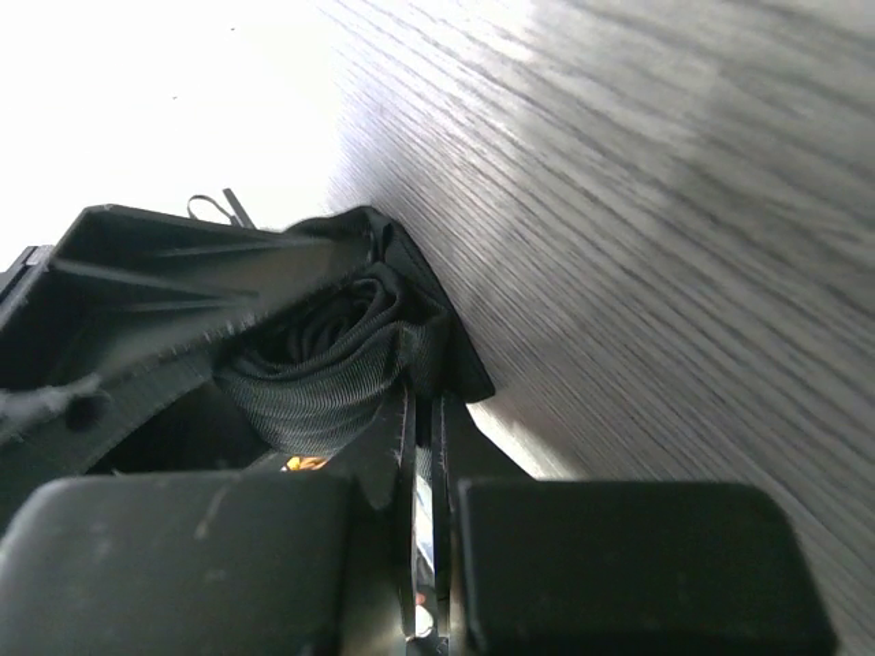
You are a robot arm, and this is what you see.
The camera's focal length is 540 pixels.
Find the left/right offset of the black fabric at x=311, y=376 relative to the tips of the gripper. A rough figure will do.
left: 28 mm
